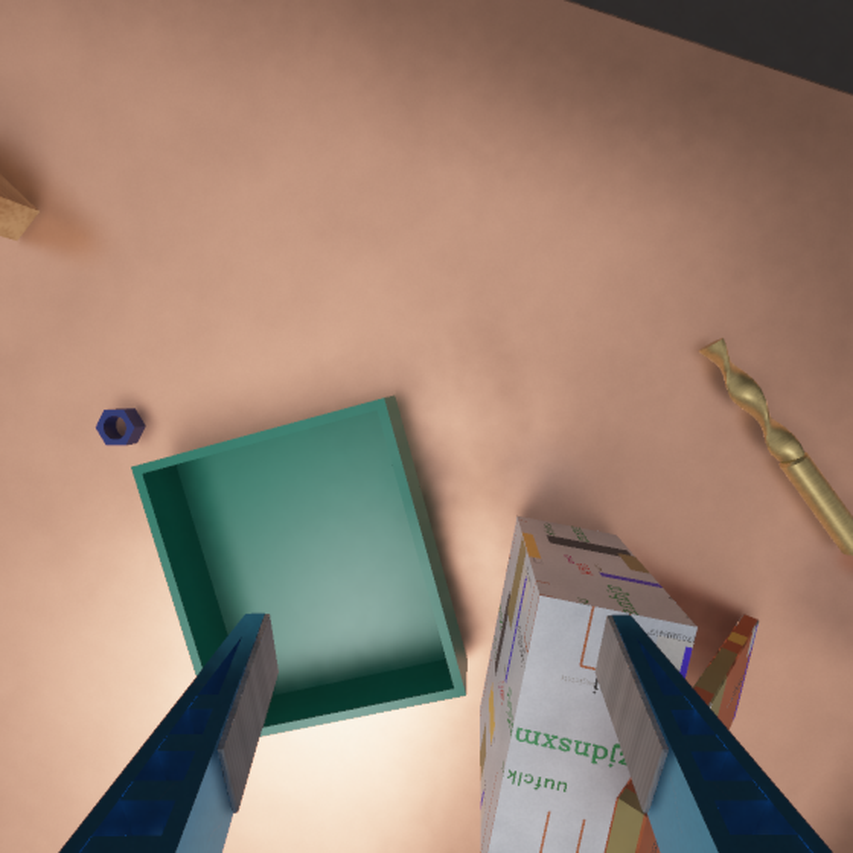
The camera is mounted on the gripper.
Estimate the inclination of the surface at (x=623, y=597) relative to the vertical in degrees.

0°

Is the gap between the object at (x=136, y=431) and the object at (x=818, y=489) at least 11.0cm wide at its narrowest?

Yes

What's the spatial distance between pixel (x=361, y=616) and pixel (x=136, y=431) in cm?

13.0cm

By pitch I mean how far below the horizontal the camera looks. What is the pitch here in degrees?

82°

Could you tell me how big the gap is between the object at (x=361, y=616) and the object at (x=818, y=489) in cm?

12.5cm

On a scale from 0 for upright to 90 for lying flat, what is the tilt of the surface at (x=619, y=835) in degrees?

54°

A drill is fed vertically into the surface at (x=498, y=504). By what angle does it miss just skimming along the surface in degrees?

90°

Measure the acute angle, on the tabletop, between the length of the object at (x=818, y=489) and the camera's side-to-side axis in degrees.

54°

